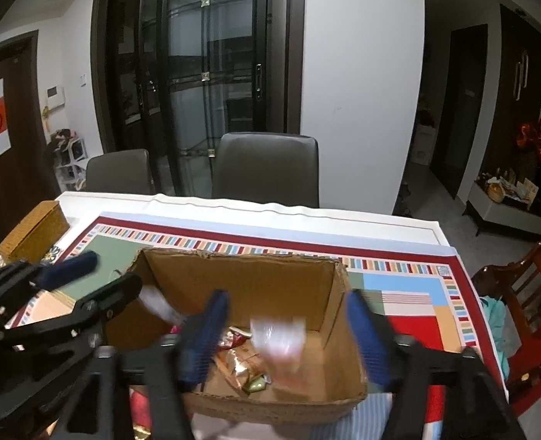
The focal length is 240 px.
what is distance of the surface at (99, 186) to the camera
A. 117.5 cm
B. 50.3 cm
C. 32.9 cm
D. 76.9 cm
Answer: D
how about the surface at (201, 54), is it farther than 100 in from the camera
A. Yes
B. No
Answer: B
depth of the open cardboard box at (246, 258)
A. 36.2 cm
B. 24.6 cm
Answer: B
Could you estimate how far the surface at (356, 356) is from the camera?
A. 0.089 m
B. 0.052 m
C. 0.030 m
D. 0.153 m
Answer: D
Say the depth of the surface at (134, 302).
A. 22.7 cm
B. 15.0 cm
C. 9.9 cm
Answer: A
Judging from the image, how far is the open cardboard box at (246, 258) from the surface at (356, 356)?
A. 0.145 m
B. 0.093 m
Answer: A
